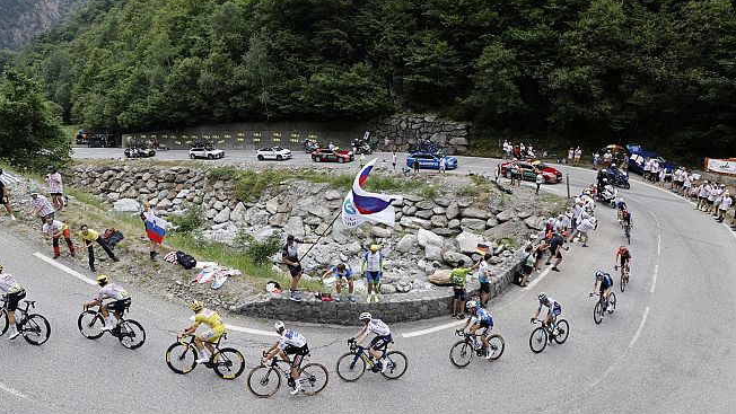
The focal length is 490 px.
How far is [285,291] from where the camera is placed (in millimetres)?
13171

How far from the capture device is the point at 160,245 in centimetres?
1554

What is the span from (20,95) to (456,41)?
33785mm

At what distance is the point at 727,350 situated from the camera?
512 inches

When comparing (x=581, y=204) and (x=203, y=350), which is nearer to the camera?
(x=203, y=350)

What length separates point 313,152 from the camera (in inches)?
1484

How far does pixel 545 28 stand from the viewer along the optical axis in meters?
39.8

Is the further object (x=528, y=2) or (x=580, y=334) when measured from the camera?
(x=528, y=2)

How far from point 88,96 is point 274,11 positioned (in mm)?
29967

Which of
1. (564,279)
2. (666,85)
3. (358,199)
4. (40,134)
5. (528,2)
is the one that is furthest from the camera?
(528,2)

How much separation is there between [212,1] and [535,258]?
5384 cm

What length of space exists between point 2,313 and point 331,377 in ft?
25.2

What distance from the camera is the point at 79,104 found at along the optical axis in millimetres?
63810

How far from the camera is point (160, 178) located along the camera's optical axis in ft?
117

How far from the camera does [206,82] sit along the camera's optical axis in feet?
155

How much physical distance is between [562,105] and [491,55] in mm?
6730

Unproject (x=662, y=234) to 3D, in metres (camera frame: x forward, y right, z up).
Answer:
(23.07, 13.27, -1.24)

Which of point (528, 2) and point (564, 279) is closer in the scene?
point (564, 279)

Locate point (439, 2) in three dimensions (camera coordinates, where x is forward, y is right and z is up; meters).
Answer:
(44.84, 6.37, 18.35)

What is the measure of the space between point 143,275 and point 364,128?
34599 millimetres

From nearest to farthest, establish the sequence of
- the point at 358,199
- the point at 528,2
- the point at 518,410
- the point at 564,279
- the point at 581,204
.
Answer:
the point at 518,410 → the point at 358,199 → the point at 564,279 → the point at 581,204 → the point at 528,2

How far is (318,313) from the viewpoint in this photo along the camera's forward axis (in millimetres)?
12668

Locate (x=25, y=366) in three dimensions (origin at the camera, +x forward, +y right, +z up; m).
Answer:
(9.94, -7.24, -3.36)
